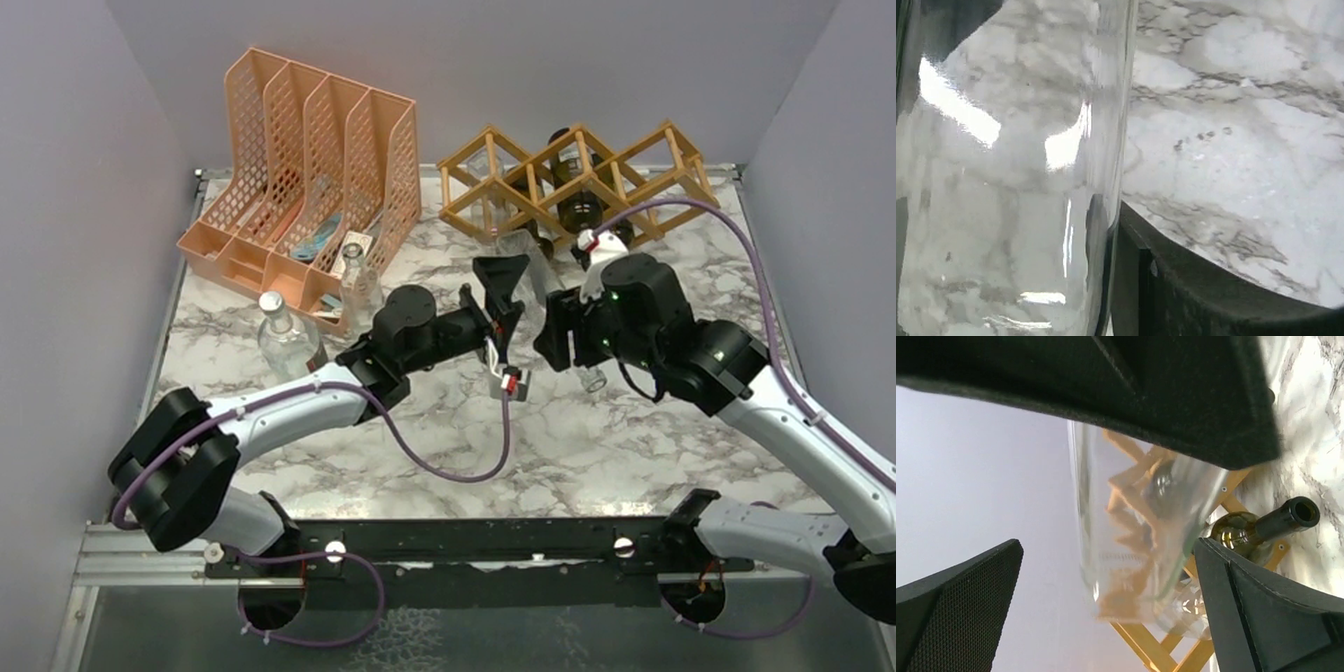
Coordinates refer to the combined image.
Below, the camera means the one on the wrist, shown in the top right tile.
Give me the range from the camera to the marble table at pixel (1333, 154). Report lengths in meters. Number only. 0.378
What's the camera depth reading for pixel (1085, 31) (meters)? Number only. 0.118
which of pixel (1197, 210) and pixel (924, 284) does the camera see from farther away pixel (1197, 210)
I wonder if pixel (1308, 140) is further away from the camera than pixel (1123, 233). yes
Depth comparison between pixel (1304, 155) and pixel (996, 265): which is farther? pixel (1304, 155)
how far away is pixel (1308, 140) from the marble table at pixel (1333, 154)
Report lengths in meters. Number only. 0.019
